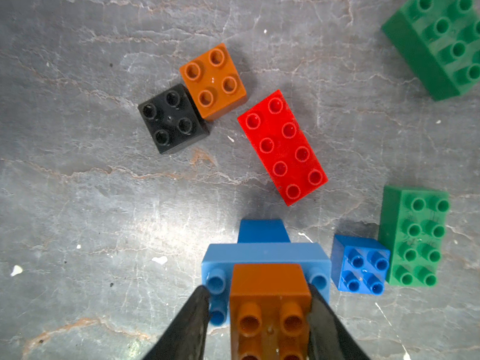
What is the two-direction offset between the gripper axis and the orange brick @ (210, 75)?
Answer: 2.9 centimeters left, 8.6 centimeters up
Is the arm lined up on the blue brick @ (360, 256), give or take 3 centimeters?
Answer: No
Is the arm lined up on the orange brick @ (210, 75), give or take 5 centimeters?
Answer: No
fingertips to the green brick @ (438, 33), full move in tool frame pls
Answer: 10.5 centimeters right, 10.6 centimeters up, 7.7 centimeters forward
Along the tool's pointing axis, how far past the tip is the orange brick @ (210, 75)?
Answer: 7.4 centimeters
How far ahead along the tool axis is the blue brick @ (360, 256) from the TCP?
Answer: 3.7 centimeters
